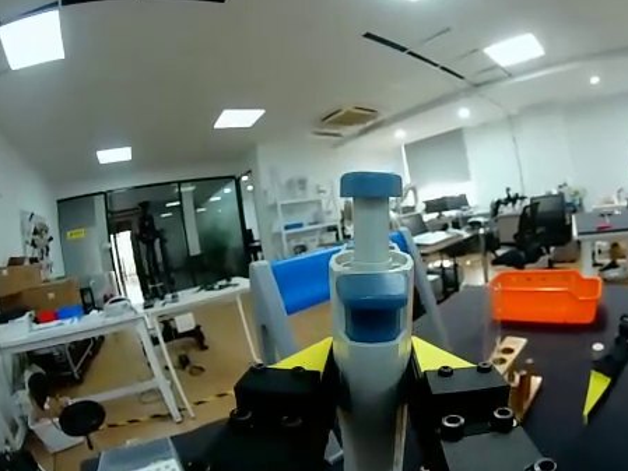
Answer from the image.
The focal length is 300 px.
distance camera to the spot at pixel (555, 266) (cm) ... 280.4
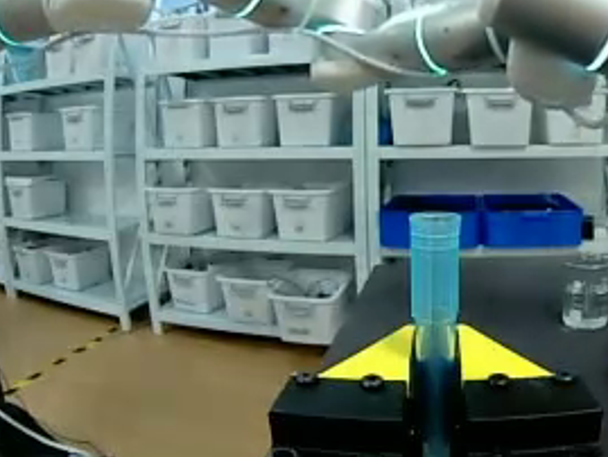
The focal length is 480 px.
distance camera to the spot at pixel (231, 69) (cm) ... 219.3
